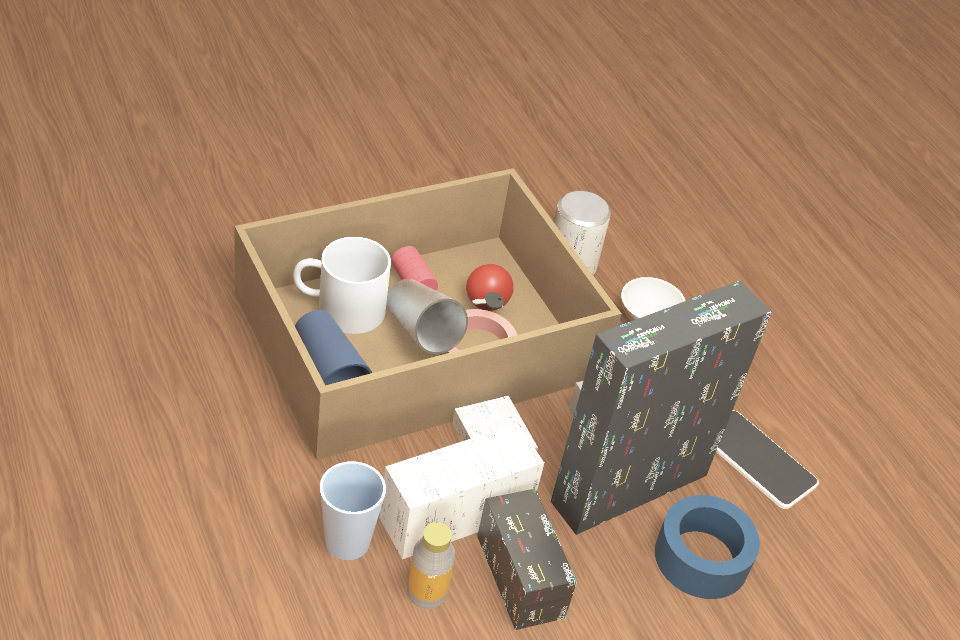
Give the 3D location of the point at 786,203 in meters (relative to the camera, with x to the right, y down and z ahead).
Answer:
(0.475, -0.181, 2.042)

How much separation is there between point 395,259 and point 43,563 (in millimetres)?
618

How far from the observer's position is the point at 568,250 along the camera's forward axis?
171.4 cm

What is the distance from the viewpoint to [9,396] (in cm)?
157.8

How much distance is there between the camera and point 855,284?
6.319 feet

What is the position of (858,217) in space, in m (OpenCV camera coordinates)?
(0.587, -0.159, 2.041)

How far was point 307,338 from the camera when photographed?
5.344ft

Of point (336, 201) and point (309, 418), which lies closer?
point (309, 418)

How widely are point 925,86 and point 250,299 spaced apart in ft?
4.345

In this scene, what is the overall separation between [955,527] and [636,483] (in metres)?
0.419

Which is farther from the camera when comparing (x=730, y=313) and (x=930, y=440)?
(x=930, y=440)

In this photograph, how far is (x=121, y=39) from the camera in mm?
2123

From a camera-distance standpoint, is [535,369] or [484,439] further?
[535,369]

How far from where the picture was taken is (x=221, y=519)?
1492mm

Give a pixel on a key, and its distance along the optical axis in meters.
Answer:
(491, 300), 1.729 meters

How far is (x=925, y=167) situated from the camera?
215.9cm

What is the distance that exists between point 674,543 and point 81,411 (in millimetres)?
717

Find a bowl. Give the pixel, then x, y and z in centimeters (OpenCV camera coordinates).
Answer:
[648, 297], at (23.5, -3.1, 183.4)

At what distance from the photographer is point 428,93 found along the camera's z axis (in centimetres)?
212.6
